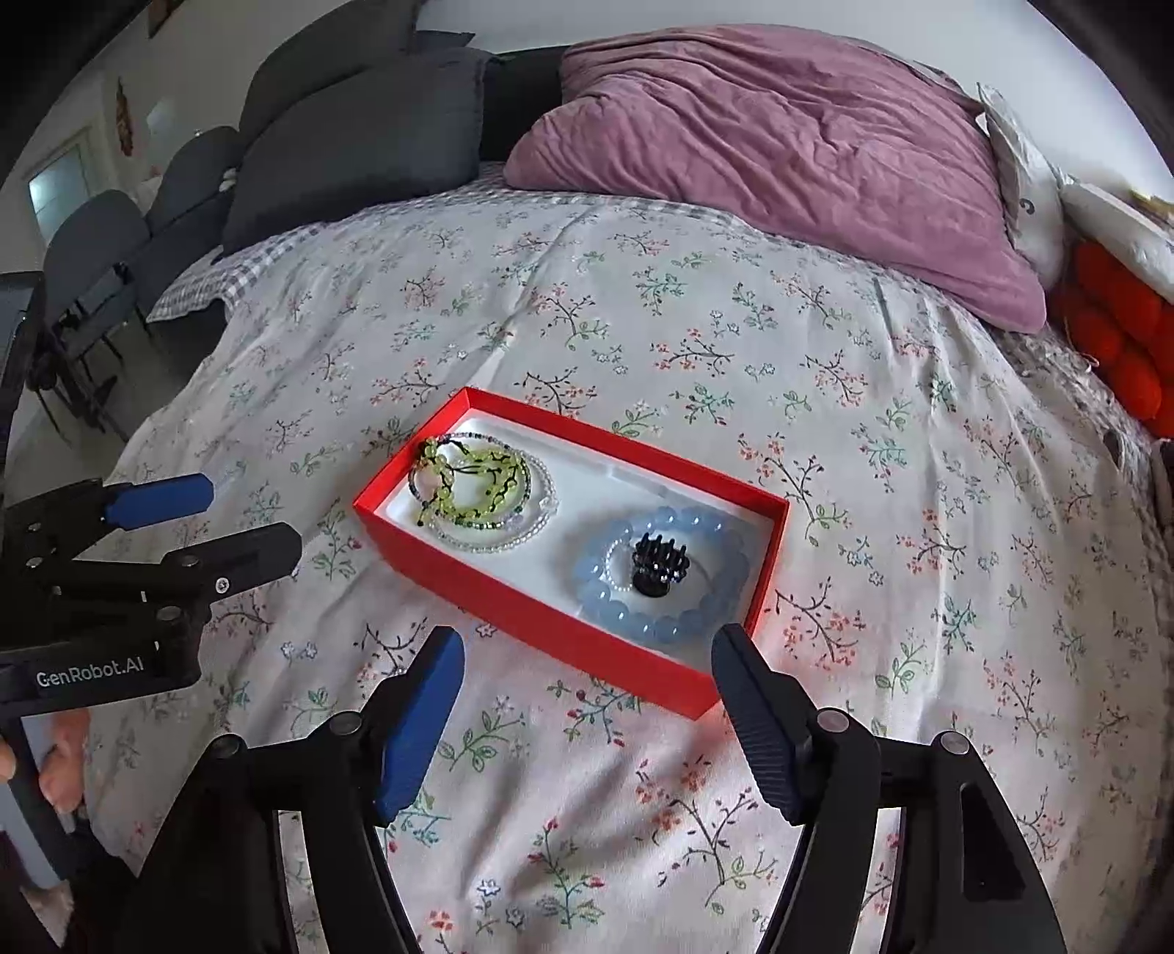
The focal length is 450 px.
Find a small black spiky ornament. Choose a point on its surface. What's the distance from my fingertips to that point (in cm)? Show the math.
Where the fingertips would meet: pixel (592, 641), depth ≈ 12.9 cm
Small black spiky ornament: pixel (661, 563), depth ≈ 17.8 cm
Forward = object depth − fingertip depth = 17.8 − 12.9 = 4.9 cm
Right of the fingertips ≈ 2.8 cm
Down from the fingertips ≈ -1.8 cm
Distance = √(forward² + right² + down²) = √(4.9² + 2.8² + (-1.8)²) = 5.9 cm
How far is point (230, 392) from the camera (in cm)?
35.7
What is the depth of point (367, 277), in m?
0.40
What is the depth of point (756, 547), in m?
0.19
